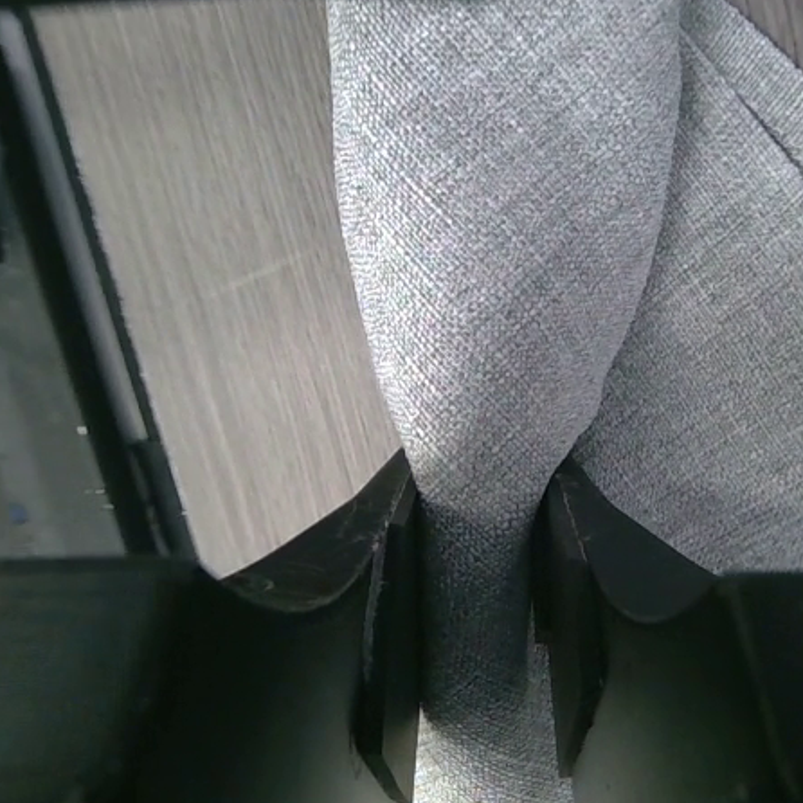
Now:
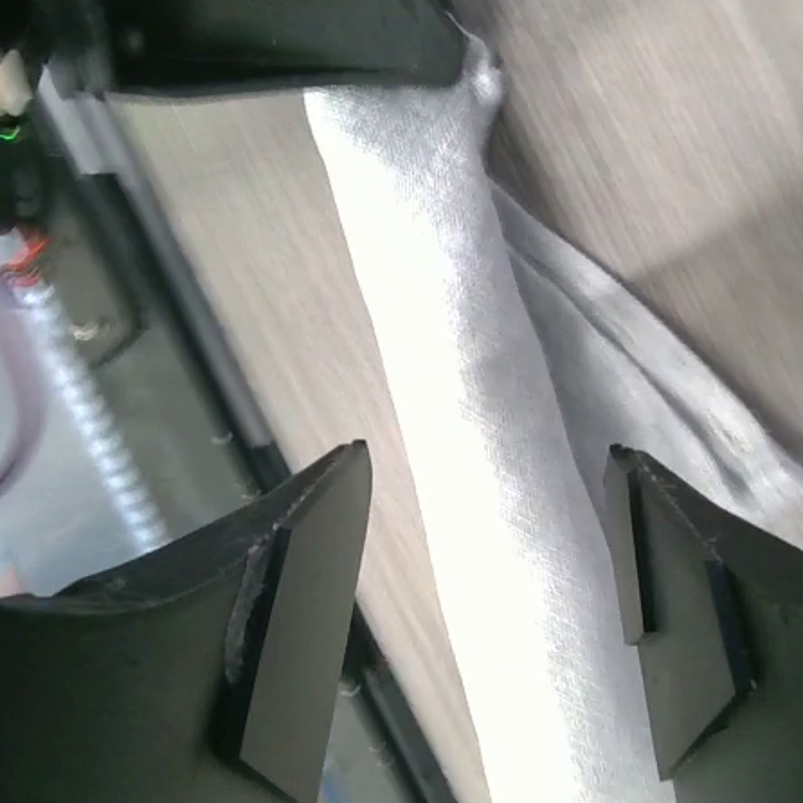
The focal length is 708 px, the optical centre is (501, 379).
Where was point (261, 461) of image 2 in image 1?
[138, 461]
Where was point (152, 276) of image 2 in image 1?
[27, 197]
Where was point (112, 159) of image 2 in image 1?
[0, 26]
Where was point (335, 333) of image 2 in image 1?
[281, 350]
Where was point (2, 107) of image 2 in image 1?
moved
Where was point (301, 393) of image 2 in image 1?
[213, 407]
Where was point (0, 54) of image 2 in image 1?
out of view
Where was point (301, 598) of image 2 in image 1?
on the gripper
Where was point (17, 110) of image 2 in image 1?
moved
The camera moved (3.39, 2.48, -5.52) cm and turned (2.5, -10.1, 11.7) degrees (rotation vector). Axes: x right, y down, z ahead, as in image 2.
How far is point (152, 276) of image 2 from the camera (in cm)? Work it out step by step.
Match in image 1: (27, 197)
Lens distortion: small
Corrected for the turn = (27, 197) rotated by (-2.5, 10.1, -11.7) degrees = (172, 323)
Disparity in y = 323 - 276 = 47 px
Pixels from centre = 323 - 379 = -56 px
Depth = (focal length * move down - pixels from centre * move ahead) / disparity = (708 * 2.48 - (-56) * (-5.52)) / 47 = (1755.84 - 309.12) / 47 = 1446.72 / 47 = 30.8 cm
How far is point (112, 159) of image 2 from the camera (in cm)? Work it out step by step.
Match in image 1: (0, 26)
Lens distortion: small
Corrected for the turn = (0, 26) rotated by (-2.5, 10.1, -11.7) degrees = (125, 181)
Disparity in y = 181 - 159 = 22 px
Pixels from centre = 181 - 379 = -198 px
Depth = (focal length * move down - pixels from centre * move ahead) / disparity = (708 * 2.48 - (-198) * (-5.52)) / 22 = (1755.84 - 1092.96) / 22 = 662.88 / 22 = 30.1 cm
